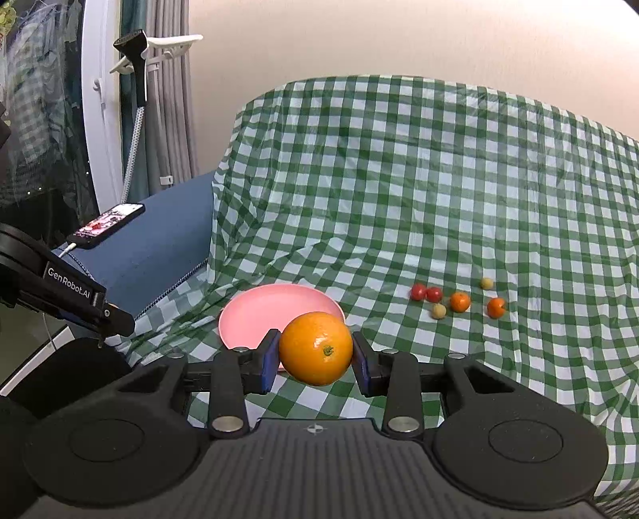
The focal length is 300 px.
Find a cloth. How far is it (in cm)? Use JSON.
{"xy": [354, 188], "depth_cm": 73.7}
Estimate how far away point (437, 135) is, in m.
0.679
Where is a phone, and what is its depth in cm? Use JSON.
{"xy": [98, 229], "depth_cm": 40.5}
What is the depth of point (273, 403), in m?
0.356
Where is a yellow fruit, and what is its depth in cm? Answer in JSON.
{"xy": [316, 343], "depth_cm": 12.1}
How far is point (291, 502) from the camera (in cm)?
3.6
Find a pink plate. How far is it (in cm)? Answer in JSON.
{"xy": [260, 309], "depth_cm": 50.9}
